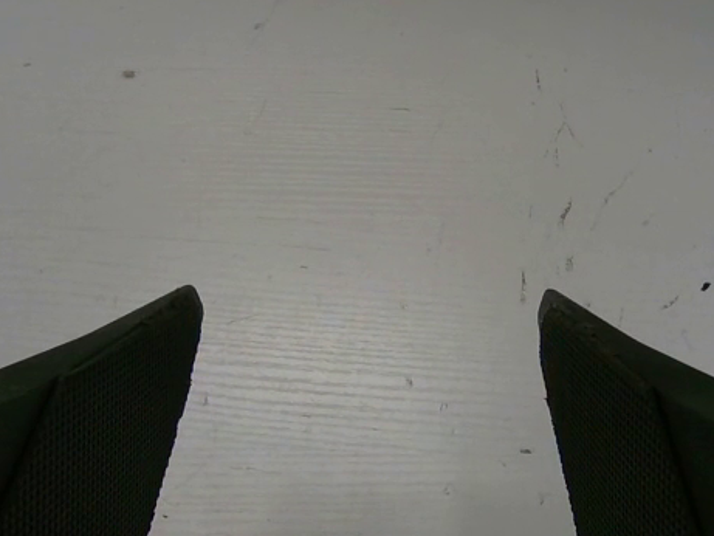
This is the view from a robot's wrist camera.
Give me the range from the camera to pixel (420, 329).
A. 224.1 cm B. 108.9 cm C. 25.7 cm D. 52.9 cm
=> C
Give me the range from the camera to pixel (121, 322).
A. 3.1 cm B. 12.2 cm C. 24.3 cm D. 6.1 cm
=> B
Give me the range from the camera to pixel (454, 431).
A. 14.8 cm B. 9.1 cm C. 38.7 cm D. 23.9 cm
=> D
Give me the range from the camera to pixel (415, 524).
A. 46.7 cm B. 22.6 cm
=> B
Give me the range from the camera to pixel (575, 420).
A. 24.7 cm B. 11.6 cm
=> B
